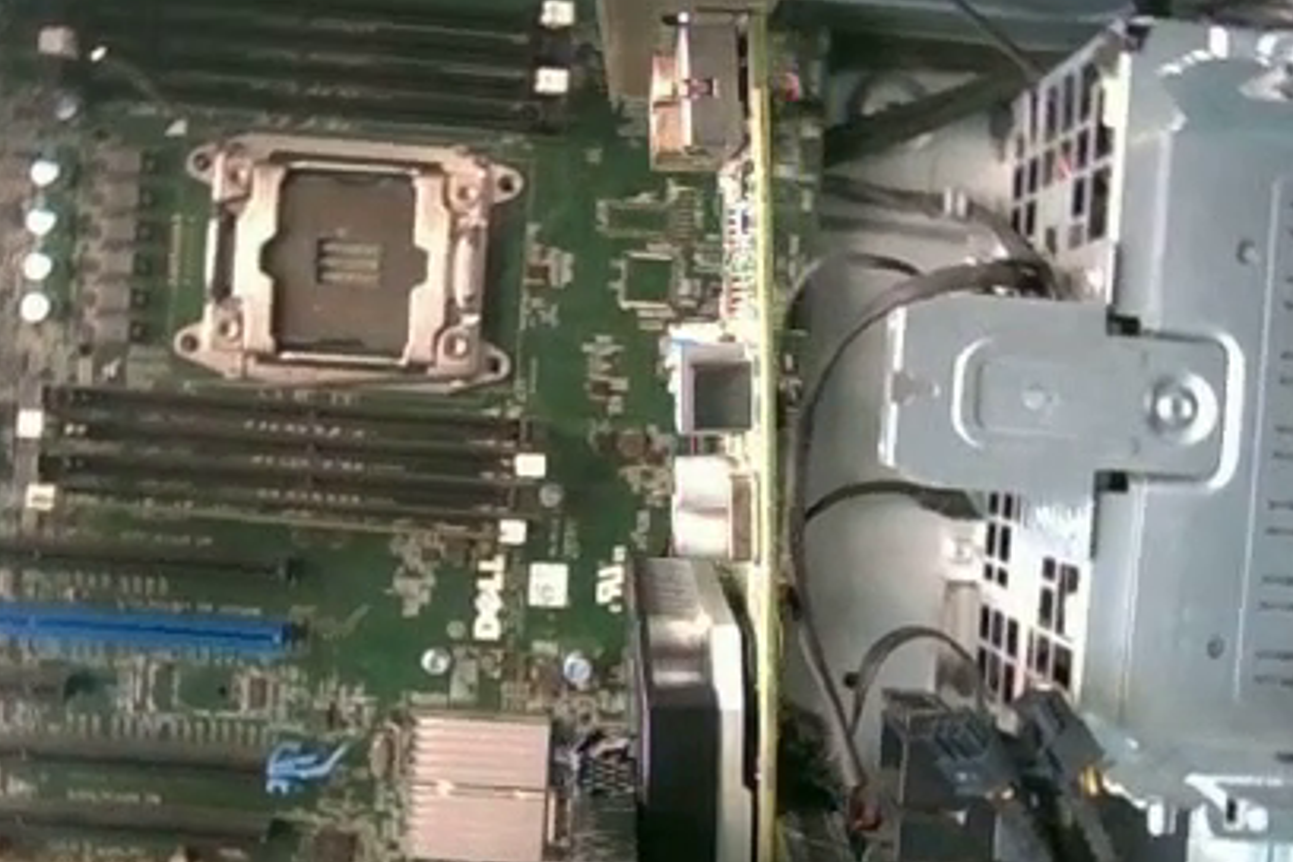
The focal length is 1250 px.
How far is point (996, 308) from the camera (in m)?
0.310
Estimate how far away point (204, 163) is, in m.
0.382
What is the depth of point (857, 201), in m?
0.402
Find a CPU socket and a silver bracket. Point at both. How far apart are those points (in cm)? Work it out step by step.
CPU socket: pixel (347, 245), depth ≈ 38.2 cm
Silver bracket: pixel (1015, 397), depth ≈ 31.0 cm
Difference in the image plane ≈ 18.9 cm
Depth difference = 38.2 - 31.0 = 7.2 cm
Total distance = sqrt(difference in the image plane^2 + depth difference^2) = sqrt(18.9^2 + 7.2^2) = 20.2 cm
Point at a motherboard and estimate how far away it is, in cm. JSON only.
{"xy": [289, 340], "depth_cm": 38.1}
